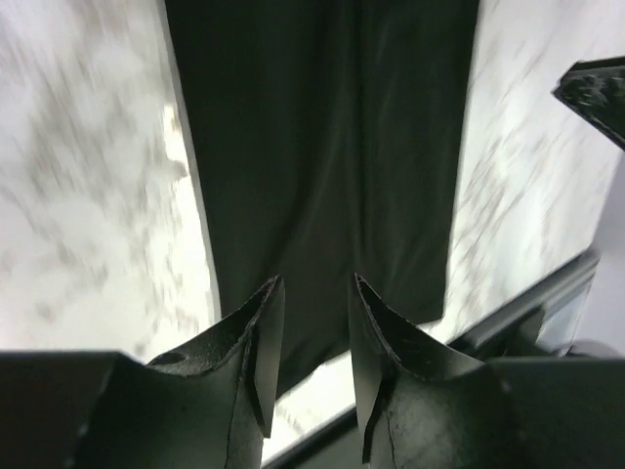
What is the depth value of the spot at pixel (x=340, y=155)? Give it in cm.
25.1 centimetres
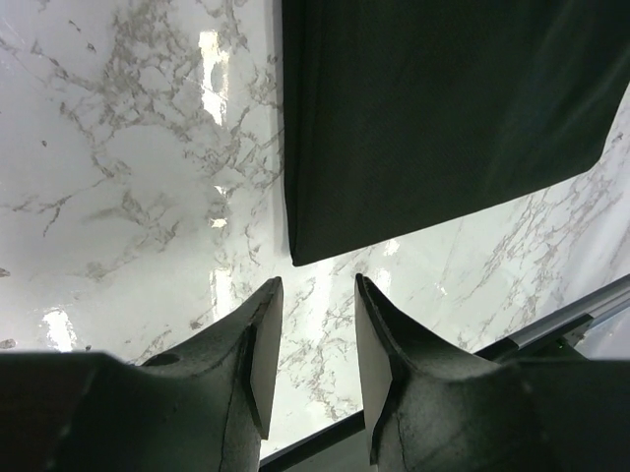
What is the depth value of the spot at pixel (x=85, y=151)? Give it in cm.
12.1 centimetres
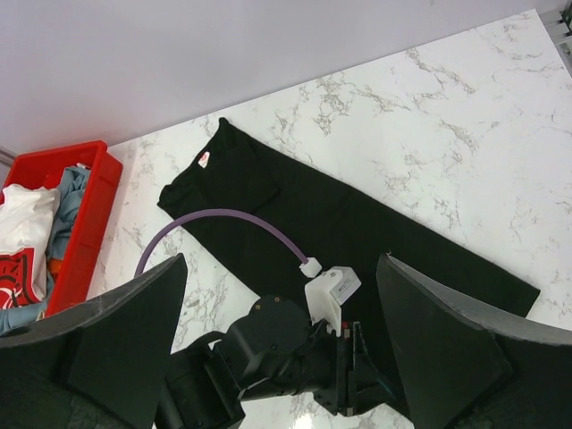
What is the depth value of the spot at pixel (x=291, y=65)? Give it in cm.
65.2 centimetres
